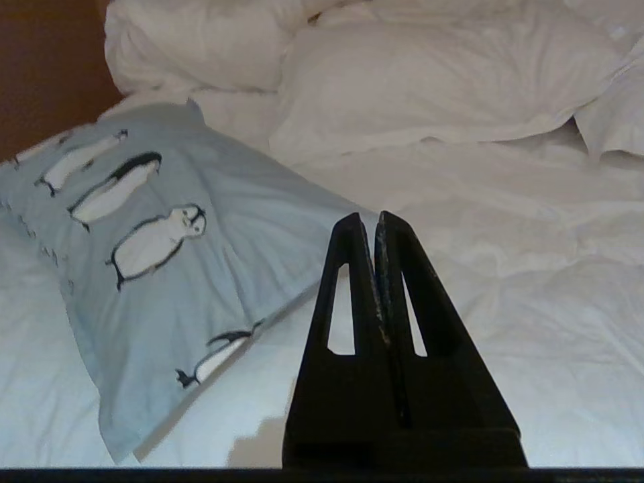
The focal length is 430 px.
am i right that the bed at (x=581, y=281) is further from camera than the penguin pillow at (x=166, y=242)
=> yep
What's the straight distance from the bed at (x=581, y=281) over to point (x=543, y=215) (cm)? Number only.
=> 15.3
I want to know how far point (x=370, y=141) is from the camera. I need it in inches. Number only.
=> 34.5
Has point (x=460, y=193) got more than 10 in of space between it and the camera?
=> yep
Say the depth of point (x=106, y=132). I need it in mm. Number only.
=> 608
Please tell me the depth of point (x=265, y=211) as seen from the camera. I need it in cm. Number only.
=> 46.9
